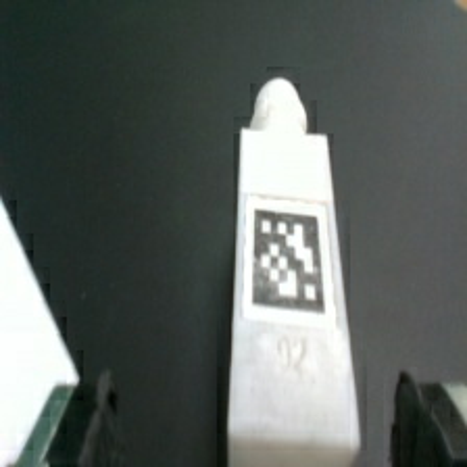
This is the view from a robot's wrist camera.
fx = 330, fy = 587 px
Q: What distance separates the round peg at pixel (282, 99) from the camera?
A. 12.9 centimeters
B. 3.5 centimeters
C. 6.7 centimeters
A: A
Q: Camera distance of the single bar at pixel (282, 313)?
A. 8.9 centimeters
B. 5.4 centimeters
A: A
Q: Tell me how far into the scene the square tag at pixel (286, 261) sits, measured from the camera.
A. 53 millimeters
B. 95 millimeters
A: B
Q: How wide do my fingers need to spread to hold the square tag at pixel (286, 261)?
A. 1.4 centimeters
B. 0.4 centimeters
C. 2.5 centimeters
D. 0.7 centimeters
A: C
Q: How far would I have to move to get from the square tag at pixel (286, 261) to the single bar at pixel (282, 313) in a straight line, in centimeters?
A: 1.0 centimeters
